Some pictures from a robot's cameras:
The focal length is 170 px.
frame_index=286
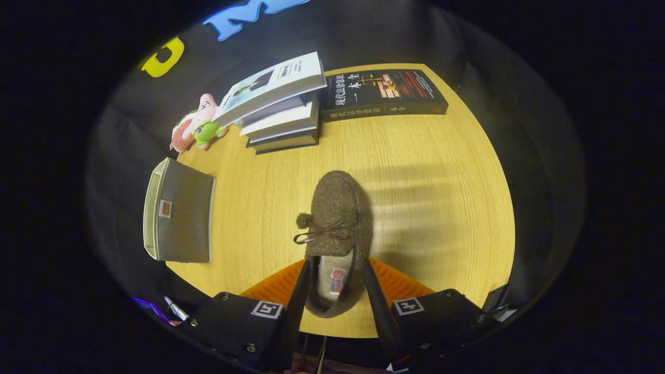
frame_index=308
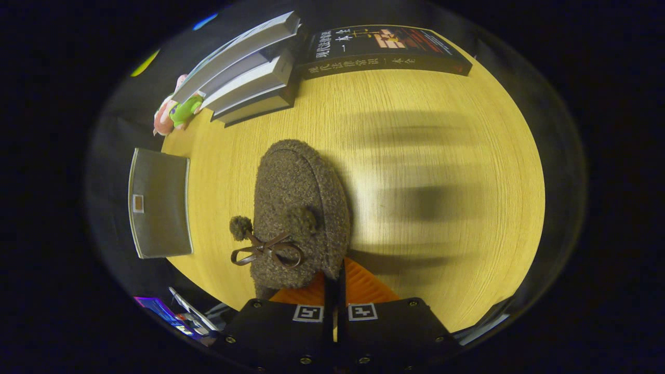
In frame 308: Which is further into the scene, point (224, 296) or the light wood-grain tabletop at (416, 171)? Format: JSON {"value": "point (224, 296)"}
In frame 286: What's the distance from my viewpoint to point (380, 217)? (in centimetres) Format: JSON {"value_cm": 25.5}
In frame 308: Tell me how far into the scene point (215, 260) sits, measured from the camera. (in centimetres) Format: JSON {"value_cm": 26.4}
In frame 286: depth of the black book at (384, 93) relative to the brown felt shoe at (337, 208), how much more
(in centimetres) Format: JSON {"value_cm": 7.7}
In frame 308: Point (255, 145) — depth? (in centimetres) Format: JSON {"value_cm": 22.9}
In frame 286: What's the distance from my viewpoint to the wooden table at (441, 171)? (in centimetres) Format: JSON {"value_cm": 24.3}
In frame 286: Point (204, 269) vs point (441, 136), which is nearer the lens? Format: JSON {"value": "point (441, 136)"}
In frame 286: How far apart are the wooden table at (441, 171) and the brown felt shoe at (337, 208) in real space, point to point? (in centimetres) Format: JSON {"value_cm": 18.6}
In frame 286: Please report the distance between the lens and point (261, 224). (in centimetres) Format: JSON {"value_cm": 31.5}
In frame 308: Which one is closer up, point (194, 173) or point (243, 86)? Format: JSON {"value": "point (243, 86)"}
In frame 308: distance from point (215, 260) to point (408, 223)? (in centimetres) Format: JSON {"value_cm": 36.6}
